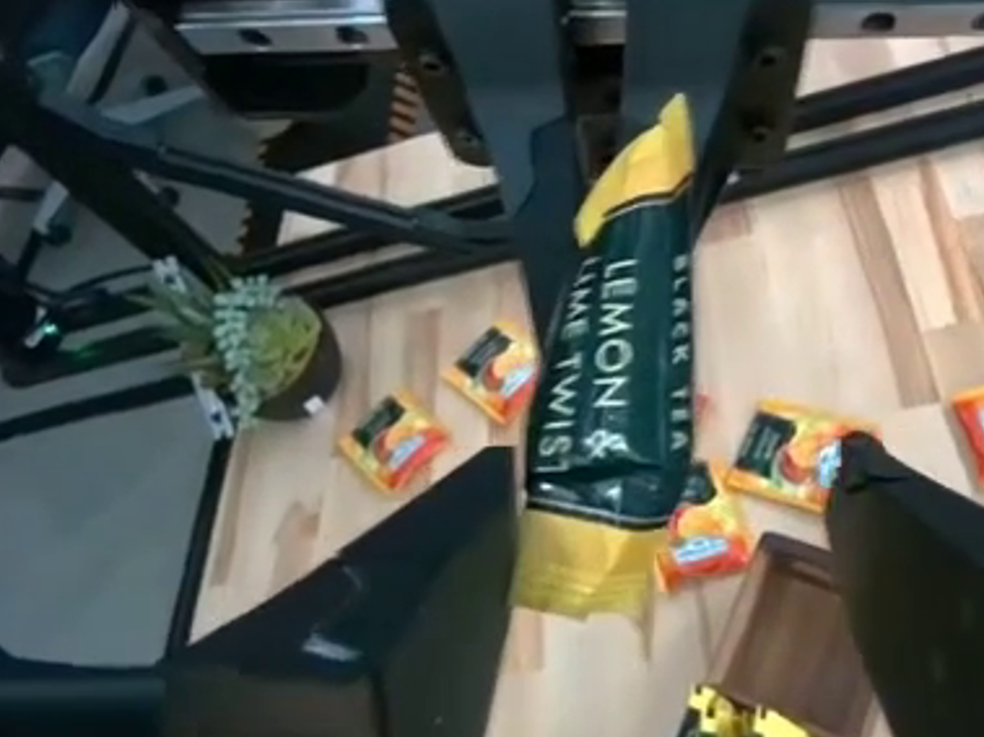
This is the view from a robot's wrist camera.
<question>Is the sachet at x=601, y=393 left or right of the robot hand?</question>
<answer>Left</answer>
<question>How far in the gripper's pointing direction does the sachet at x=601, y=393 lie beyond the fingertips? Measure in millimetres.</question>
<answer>9 millimetres</answer>
